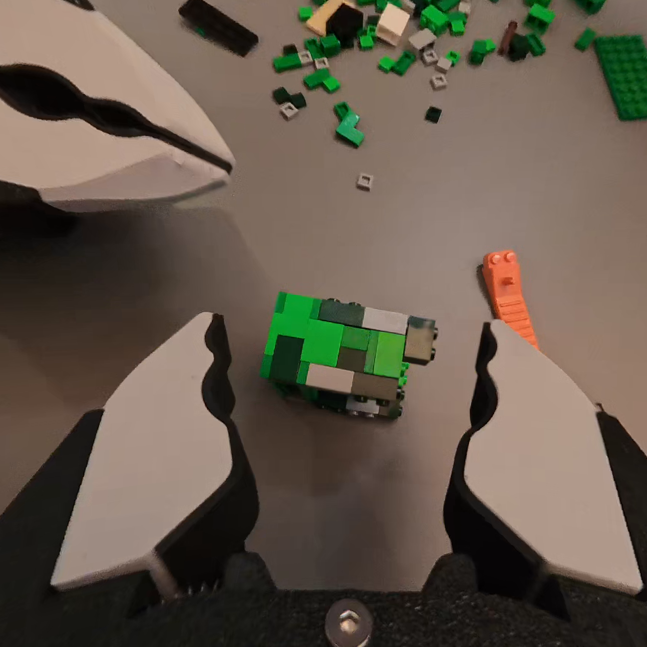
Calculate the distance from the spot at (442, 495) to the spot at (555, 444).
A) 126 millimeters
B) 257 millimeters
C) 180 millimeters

A

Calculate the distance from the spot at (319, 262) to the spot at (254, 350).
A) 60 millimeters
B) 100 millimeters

A

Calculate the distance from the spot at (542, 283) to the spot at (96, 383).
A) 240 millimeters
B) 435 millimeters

A

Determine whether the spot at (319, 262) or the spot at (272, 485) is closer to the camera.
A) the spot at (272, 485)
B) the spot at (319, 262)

A

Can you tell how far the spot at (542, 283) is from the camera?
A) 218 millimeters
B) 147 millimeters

A

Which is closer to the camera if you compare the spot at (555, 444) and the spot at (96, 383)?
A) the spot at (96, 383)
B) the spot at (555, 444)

B

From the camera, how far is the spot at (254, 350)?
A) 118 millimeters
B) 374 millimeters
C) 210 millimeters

C

